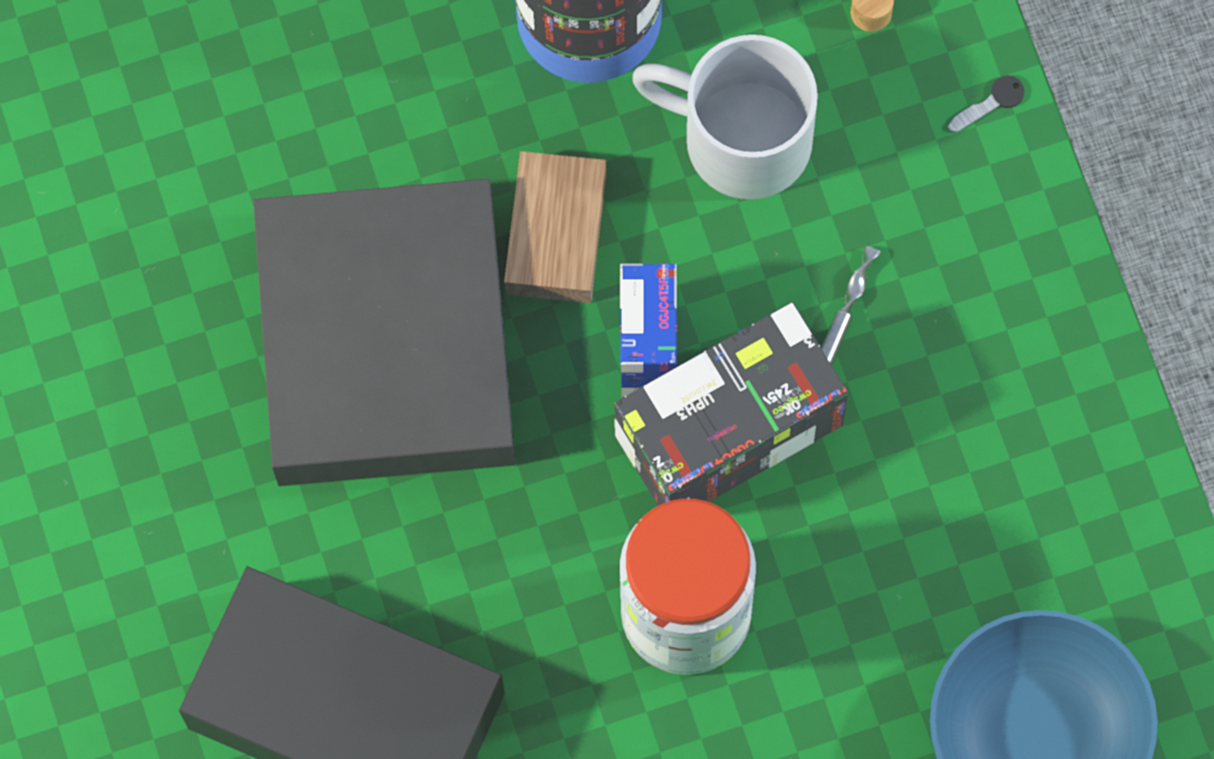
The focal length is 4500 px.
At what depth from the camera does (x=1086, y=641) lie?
102.56 inches

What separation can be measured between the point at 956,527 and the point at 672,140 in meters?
0.292

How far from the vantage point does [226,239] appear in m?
2.699

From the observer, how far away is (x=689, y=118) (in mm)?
2646

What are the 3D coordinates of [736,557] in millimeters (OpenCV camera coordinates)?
(72, 99, 2501)

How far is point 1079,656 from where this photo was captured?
102.82 inches

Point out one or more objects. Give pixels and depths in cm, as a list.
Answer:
- key (995, 100): 271.4 cm

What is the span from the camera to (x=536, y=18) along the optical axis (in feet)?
8.691

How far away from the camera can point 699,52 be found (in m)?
2.727

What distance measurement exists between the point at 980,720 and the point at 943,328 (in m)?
0.239

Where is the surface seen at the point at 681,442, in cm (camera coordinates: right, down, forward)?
(4.3, 3.6, 258.2)

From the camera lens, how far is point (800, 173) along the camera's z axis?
8.872 ft

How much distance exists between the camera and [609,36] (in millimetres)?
2650

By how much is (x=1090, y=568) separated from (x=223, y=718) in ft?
1.688

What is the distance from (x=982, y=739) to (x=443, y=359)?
15.10 inches
